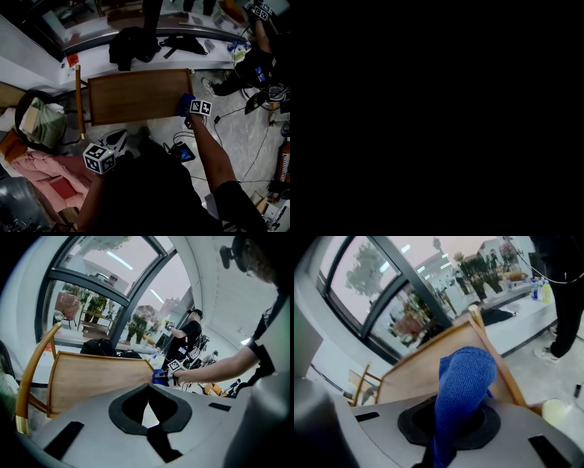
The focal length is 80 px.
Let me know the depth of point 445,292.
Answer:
approx. 24.6 in
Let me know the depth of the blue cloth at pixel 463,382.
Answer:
approx. 2.0 in
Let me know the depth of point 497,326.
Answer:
approx. 18.9 in
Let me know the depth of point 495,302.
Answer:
approx. 23.7 in
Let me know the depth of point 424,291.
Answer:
approx. 20.2 in
